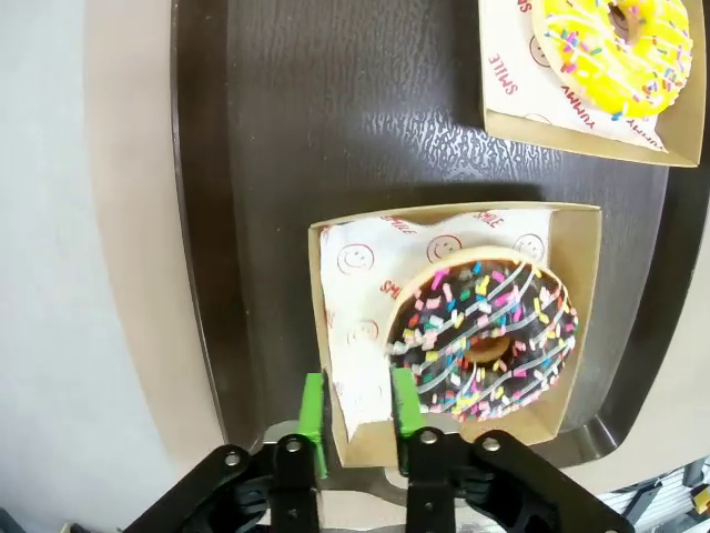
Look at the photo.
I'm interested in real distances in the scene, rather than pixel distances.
[request] Measure point column 563, row 122 to point column 143, row 74, straight line.
[reply] 211 millimeters
[request] What's the depth of point column 559, row 382 in this frame?
[reply] 206 millimeters
[request] What's the camera's distance to point column 553, row 435?
[reply] 209 millimeters
[request] So is point column 507, row 313 further from the camera than 69 millimeters, would you say? Return a boolean.
[reply] true
[request] Is the distance from the camera to point column 563, row 122 greater than the distance to point column 52, row 187? Return a boolean.
[reply] false
[request] What's the z-distance of point column 545, row 372 from the camera?
[reply] 180 millimeters
[request] Could you estimate how far point column 143, row 74 is from the camera?
[reply] 170 millimeters
[request] What's the as-the-crow-flies distance from point column 545, row 372 to point column 553, row 435?
[reply] 63 millimeters
